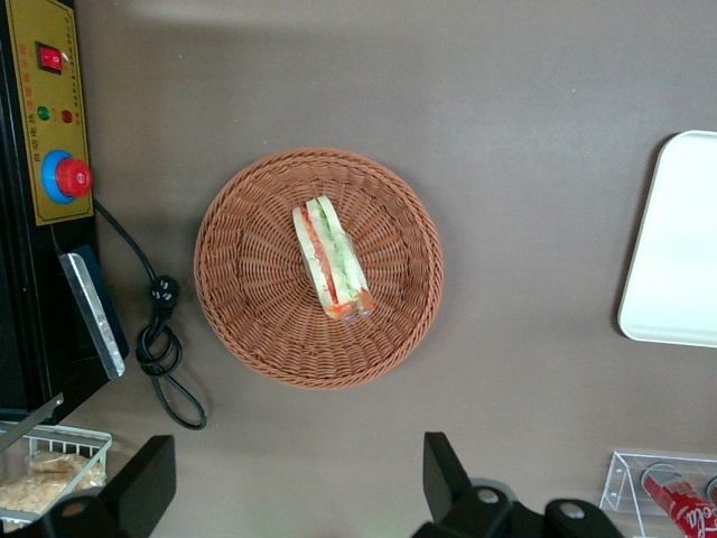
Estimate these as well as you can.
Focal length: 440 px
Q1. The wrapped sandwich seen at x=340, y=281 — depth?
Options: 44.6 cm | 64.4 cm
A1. 44.6 cm

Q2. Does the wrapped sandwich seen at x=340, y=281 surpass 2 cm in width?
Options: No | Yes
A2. Yes

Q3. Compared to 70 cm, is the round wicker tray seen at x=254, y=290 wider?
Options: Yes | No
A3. No

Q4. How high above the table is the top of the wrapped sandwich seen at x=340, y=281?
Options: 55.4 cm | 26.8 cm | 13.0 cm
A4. 13.0 cm

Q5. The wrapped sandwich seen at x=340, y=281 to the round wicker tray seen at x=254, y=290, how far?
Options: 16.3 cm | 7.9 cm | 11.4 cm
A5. 16.3 cm

